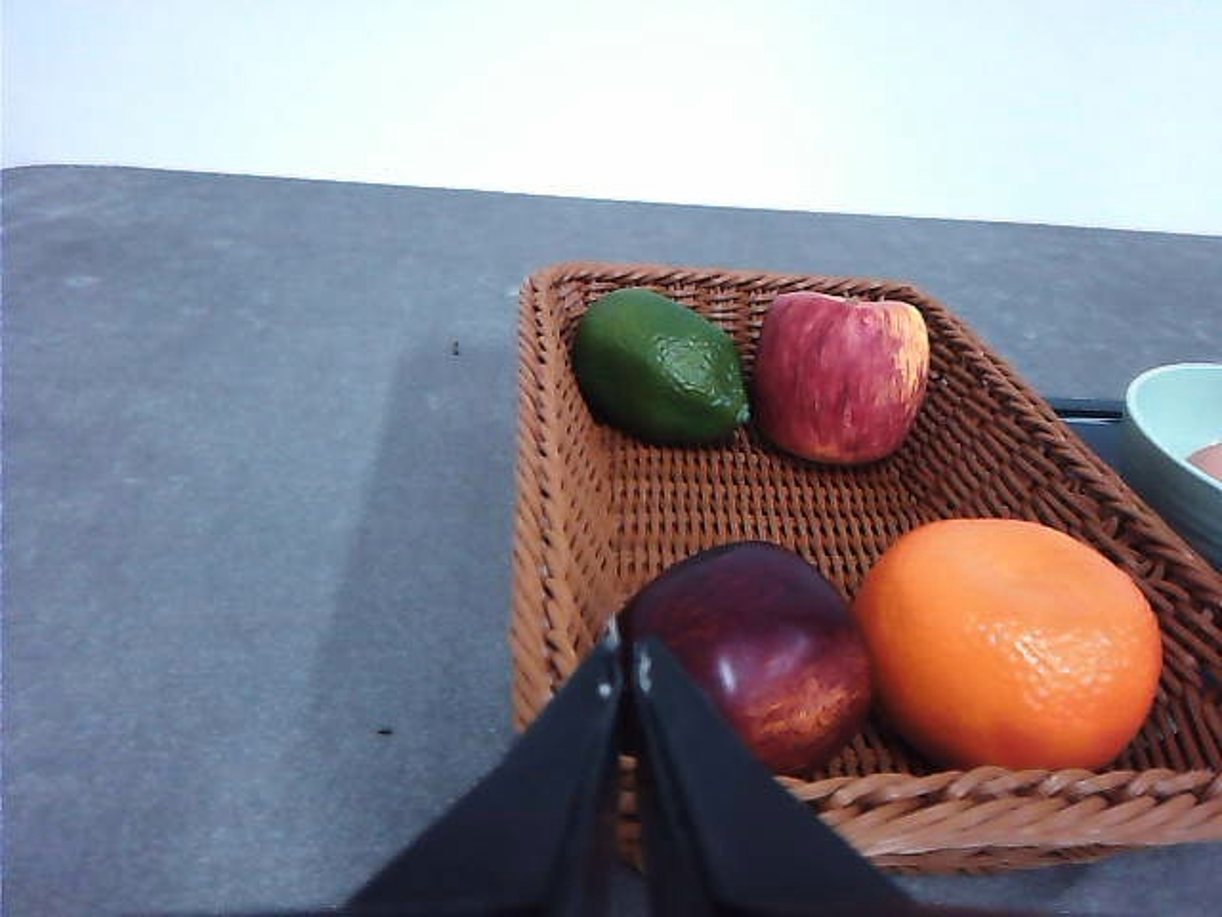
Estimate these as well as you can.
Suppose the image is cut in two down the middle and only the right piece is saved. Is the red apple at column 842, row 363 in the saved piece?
yes

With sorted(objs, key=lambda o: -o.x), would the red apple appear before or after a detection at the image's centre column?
before

